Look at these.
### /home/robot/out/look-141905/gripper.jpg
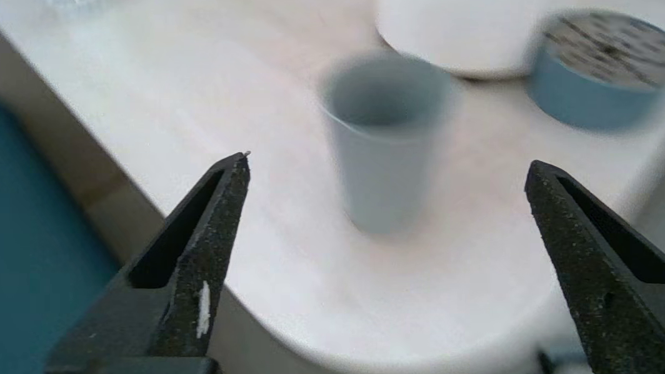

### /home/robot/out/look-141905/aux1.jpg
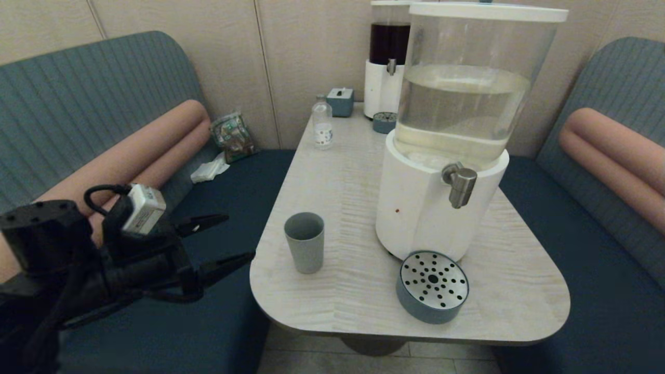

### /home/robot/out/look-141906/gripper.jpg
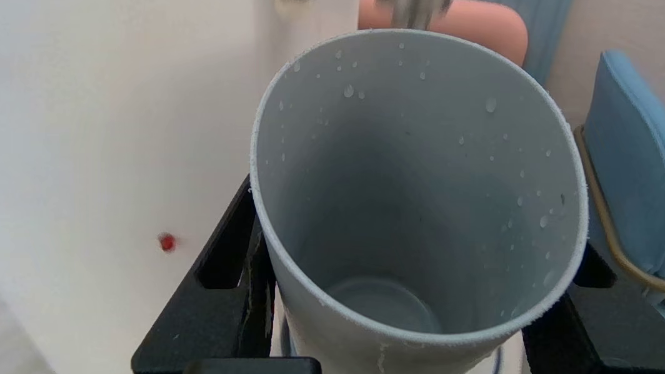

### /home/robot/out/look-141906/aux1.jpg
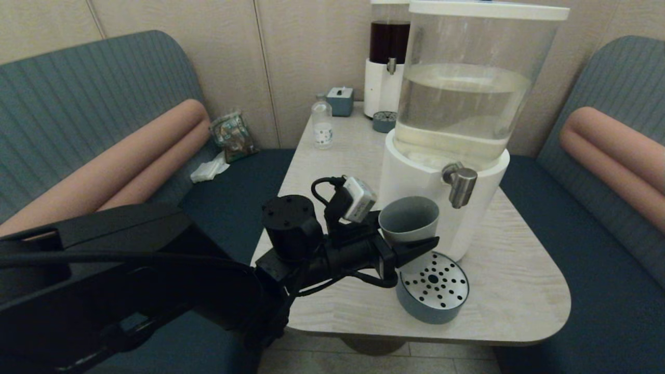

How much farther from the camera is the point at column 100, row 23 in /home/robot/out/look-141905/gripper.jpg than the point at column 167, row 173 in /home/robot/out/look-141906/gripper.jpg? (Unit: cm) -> 41.6
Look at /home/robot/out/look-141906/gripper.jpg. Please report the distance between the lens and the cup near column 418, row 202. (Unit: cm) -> 15.2
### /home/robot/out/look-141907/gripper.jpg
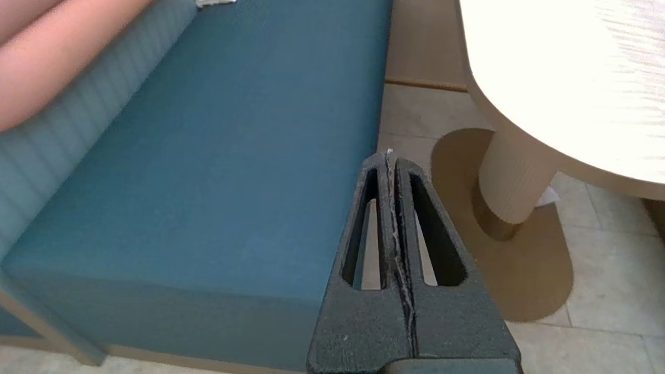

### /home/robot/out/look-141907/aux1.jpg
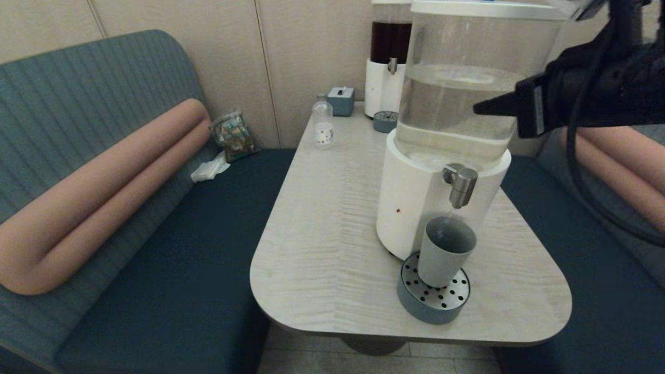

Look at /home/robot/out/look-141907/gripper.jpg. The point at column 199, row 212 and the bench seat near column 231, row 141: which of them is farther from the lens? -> bench seat near column 231, row 141
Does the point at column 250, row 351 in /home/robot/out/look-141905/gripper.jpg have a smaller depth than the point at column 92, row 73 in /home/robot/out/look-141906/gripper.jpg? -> no
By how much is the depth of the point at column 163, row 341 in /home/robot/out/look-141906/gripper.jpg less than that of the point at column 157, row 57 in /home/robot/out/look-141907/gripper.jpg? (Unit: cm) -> 84.8
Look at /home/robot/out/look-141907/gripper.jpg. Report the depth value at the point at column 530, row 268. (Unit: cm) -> 110.7
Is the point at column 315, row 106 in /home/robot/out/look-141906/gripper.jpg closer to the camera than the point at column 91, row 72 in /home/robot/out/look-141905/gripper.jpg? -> yes
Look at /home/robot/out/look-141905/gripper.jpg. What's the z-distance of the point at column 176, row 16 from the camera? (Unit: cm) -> 58.2
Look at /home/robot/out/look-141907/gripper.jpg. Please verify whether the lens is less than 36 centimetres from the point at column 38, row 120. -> no
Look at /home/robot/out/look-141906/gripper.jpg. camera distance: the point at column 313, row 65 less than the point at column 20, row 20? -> yes
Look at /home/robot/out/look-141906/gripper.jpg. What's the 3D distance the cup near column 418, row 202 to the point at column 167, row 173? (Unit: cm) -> 10.1
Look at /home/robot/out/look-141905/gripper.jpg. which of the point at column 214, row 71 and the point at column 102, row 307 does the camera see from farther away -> point at column 214, row 71
